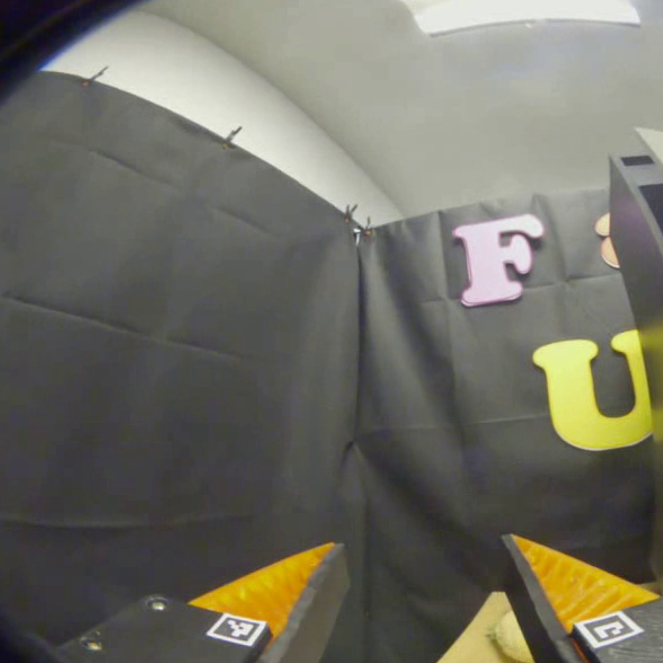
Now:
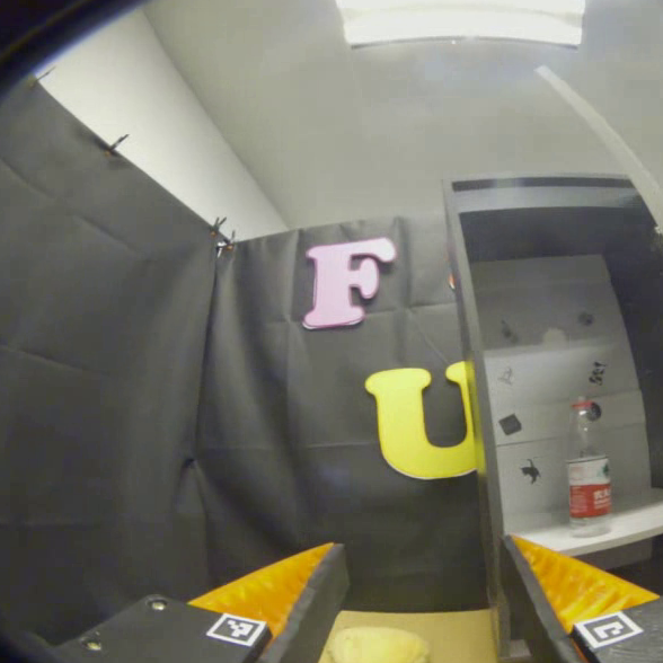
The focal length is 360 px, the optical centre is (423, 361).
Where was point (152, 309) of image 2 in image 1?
[303, 295]
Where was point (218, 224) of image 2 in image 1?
[350, 212]
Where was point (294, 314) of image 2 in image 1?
[451, 292]
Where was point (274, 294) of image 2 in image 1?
[426, 275]
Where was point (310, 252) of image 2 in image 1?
[457, 231]
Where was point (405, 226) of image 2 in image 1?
[545, 202]
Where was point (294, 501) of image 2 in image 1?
[462, 479]
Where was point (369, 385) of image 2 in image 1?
[537, 358]
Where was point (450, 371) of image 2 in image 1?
[616, 341]
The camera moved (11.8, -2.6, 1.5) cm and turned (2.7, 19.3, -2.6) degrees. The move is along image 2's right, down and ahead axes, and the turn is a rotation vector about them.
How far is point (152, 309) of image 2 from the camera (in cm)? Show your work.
In image 1: (303, 295)
Lens distortion: too large to triangulate
Estimated depth: about 74.8 cm
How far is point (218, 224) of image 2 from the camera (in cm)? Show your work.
In image 1: (350, 212)
Lens distortion: too large to triangulate
Estimated depth: about 108.3 cm
